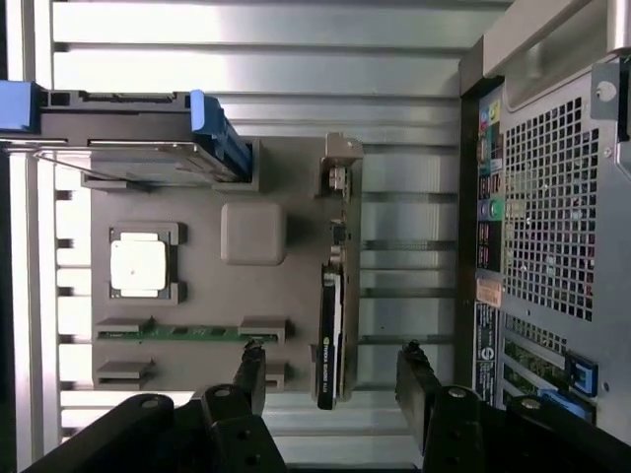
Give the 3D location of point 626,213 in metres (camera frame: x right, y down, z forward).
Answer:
(0.132, -0.012, 0.163)

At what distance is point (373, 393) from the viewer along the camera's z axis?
327 mm

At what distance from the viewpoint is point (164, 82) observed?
1.036ft

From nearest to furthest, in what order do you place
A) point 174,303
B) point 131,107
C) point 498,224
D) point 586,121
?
point 131,107 → point 586,121 → point 498,224 → point 174,303

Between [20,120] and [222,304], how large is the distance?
0.193 meters

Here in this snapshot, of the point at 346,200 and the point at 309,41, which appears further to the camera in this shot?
the point at 309,41

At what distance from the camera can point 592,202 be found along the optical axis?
0.185 m

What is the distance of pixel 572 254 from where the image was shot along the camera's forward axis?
19.7 centimetres

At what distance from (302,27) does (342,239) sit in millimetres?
191

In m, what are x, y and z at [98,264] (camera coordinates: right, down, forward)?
(-0.175, 0.019, 0.311)

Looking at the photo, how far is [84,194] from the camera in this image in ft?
1.044

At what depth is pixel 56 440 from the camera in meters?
0.324

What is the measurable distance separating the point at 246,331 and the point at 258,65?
213mm

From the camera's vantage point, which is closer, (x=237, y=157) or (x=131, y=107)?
(x=131, y=107)

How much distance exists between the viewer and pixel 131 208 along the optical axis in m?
0.310

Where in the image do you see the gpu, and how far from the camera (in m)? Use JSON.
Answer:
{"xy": [330, 329], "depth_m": 0.243}

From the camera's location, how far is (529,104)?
23.5 centimetres

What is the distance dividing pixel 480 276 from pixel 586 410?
0.128 metres

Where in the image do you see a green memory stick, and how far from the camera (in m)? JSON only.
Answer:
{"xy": [186, 334], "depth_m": 0.296}
